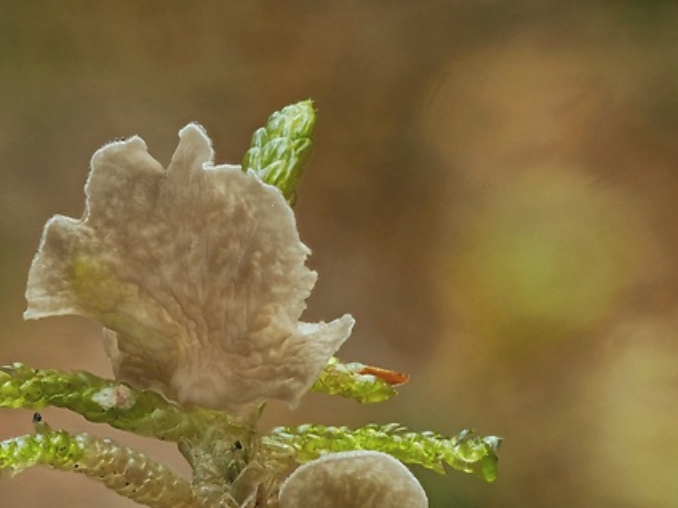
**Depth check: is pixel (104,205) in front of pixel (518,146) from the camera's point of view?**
Yes.

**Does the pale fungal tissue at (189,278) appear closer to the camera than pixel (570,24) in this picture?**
Yes.

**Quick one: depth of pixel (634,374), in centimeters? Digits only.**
8.9

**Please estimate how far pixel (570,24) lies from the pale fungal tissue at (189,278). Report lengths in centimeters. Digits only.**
3.9

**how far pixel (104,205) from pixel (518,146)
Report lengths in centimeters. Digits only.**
3.8

